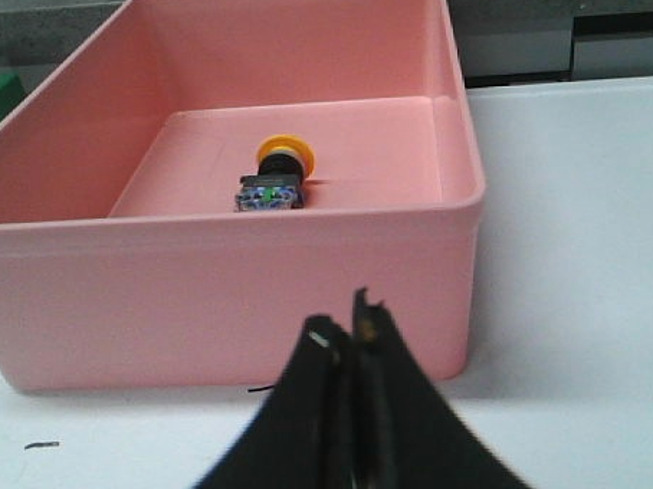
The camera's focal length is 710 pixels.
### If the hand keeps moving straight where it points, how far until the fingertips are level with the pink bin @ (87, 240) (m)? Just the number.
0.16

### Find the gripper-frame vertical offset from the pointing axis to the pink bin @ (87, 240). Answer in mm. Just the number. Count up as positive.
-53

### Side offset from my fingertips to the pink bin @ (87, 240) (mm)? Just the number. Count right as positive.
-103

